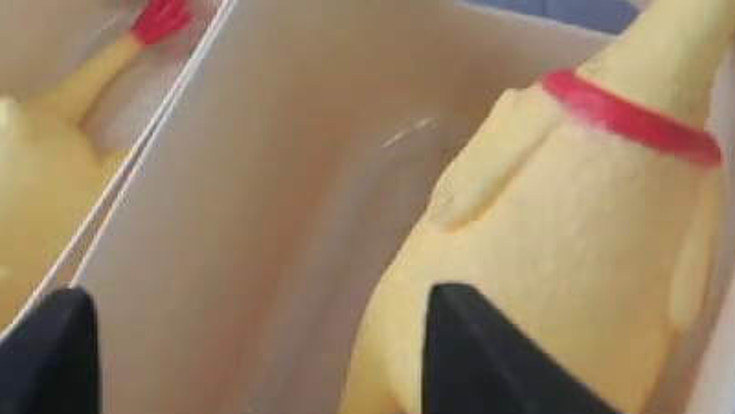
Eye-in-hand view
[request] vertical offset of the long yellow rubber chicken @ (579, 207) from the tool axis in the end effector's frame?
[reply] 4.3 centimetres down
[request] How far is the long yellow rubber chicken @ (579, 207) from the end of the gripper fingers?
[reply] 16.2 centimetres
